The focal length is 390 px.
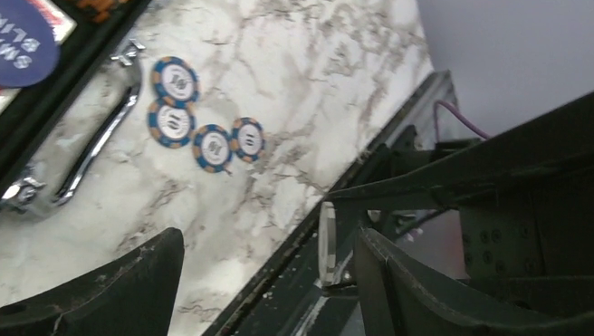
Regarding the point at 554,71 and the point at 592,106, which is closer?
the point at 592,106

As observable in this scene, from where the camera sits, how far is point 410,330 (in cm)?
8.2

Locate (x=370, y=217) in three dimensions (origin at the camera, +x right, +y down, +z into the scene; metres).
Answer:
(0.094, 0.064, 0.504)

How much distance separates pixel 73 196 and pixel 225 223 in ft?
0.410

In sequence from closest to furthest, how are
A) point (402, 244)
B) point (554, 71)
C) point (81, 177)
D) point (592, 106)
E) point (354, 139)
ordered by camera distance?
point (592, 106), point (81, 177), point (354, 139), point (402, 244), point (554, 71)

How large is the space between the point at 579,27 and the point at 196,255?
665 mm

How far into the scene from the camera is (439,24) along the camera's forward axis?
71.8 cm

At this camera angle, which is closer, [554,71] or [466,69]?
[554,71]

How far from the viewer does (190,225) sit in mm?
303

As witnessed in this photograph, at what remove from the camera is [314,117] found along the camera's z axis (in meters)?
0.437

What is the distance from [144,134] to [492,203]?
22.5cm

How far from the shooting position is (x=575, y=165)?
14.2 centimetres

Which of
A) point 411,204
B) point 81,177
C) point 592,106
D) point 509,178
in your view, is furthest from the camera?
point 81,177

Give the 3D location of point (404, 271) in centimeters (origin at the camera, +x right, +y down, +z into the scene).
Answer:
(2.7, 2.6, 9.7)

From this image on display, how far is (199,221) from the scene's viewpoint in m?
0.310

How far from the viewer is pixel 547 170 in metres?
0.147

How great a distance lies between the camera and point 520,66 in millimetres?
690

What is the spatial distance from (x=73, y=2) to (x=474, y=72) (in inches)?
27.16

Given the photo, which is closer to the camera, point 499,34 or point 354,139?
point 354,139

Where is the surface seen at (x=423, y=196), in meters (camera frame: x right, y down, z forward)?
(0.057, 0.013, 0.177)

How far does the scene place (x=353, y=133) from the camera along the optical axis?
1.639 ft

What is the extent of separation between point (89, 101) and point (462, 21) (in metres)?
0.650

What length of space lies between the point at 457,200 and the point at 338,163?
0.924 feet
